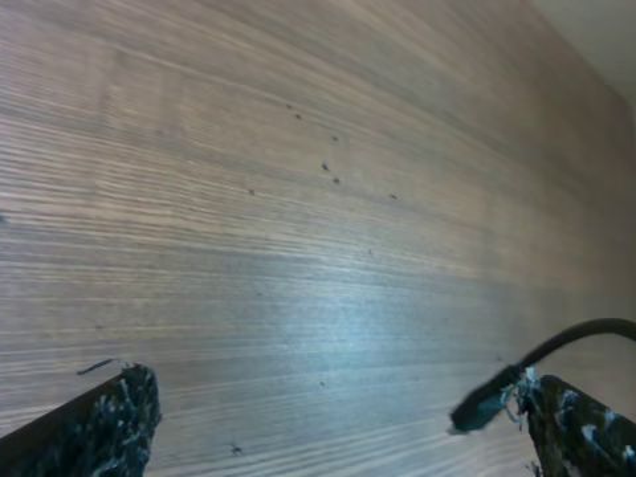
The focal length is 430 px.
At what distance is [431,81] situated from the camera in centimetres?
41.4

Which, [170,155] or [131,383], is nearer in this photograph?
[131,383]

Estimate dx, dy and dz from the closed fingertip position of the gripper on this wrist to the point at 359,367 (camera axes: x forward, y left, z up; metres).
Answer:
(0.231, -0.026, -0.065)

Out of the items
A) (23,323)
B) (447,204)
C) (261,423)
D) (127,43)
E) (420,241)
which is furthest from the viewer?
(447,204)

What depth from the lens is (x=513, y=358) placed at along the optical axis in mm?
464

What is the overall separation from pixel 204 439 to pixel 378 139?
10.06 inches

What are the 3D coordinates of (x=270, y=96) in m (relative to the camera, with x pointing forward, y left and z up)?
(0.299, 0.032, 0.098)

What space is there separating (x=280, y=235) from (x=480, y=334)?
0.254 metres

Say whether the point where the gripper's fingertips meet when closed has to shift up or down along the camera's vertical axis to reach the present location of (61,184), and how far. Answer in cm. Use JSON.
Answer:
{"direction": "up", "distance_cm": 6.0}

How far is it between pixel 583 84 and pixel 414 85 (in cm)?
45.4

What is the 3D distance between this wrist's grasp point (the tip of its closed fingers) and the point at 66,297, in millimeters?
177

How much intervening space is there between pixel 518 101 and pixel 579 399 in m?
0.534

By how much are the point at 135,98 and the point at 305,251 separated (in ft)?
0.459

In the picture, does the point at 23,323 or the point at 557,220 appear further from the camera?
the point at 557,220

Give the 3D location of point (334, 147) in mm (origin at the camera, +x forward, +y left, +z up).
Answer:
(330, -14, 70)

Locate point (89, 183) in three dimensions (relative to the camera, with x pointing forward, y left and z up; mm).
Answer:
(228, 116, 28)

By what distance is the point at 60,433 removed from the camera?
0.068 m

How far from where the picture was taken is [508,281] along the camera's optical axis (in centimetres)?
46.9

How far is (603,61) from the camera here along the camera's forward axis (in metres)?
0.681

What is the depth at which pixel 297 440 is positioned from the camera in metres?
0.288

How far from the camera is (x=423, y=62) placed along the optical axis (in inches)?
16.09

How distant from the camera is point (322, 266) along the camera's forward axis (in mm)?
313

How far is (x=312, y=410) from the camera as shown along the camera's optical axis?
29.7 cm

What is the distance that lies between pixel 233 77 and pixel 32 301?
172mm

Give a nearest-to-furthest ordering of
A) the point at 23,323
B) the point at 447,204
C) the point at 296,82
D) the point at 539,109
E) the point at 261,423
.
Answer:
the point at 23,323
the point at 261,423
the point at 296,82
the point at 447,204
the point at 539,109

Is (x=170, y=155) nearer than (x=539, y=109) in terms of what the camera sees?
Yes

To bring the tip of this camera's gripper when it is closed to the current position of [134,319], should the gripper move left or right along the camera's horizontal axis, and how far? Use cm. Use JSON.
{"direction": "left", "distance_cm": 10.3}
